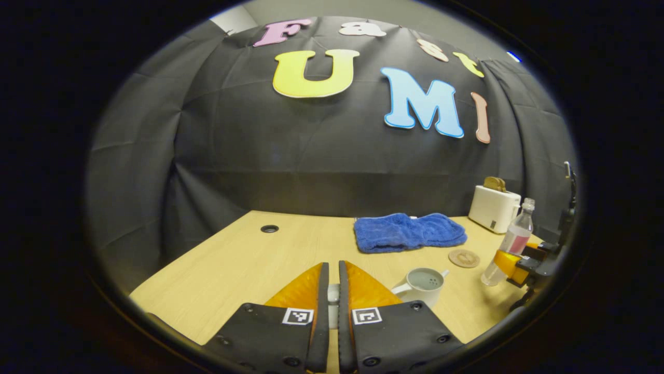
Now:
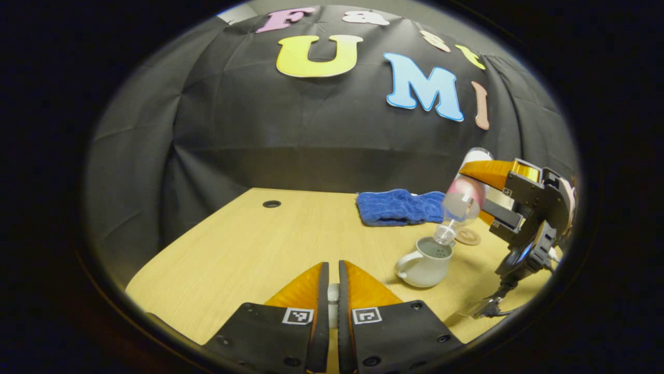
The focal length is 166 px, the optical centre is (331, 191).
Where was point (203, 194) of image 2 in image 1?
[204, 215]
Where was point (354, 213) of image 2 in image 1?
[351, 239]
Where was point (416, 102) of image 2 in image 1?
[415, 121]
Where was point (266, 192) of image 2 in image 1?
[265, 216]
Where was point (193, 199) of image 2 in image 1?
[194, 218]
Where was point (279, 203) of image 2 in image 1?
[277, 228]
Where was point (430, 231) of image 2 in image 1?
[427, 258]
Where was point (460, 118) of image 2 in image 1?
[460, 134]
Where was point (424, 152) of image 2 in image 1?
[424, 173]
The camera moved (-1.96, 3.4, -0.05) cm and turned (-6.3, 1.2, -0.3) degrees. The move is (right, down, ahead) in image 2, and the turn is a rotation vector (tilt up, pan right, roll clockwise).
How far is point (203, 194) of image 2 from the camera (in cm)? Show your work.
Same point in image 1: (204, 215)
Lens distortion: too large to triangulate
Depth: about 58.8 cm
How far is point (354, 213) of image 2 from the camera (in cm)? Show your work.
Same point in image 1: (351, 239)
Lens distortion: too large to triangulate
Depth: about 48.3 cm
